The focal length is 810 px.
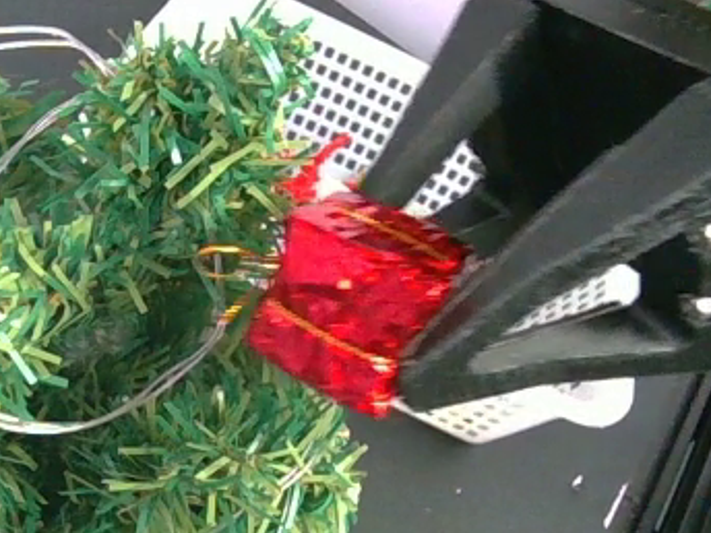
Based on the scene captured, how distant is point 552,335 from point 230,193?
77mm

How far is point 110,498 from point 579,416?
1.056 feet

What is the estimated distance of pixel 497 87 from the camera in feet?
0.64

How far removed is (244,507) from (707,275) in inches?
4.45

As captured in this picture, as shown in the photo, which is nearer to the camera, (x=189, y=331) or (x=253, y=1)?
(x=189, y=331)

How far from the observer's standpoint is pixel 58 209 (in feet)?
0.63

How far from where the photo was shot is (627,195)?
15.8cm

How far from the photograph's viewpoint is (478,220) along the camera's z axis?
0.22 m

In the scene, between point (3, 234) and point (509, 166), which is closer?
point (3, 234)

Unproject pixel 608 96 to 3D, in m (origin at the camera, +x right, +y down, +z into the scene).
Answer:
(0.053, -0.036, 0.189)

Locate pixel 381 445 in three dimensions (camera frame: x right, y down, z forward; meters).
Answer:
(0.016, 0.113, 0.514)

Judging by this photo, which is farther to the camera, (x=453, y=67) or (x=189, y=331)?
(x=189, y=331)

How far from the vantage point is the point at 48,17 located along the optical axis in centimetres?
66.4

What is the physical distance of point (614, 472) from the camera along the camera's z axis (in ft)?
1.92

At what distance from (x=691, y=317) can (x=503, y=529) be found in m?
0.36

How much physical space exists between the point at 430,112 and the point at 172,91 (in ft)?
0.19

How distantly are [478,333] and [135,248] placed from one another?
0.09 m

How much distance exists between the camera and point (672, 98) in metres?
0.17

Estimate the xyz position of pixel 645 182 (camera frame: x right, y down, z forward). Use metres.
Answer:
(0.051, -0.014, 0.157)

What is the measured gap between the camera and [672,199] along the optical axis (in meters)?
0.15

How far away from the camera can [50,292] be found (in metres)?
0.19

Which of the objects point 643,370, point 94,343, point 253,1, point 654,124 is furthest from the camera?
point 253,1

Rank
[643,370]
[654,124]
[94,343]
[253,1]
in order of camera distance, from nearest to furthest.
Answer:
[654,124]
[643,370]
[94,343]
[253,1]
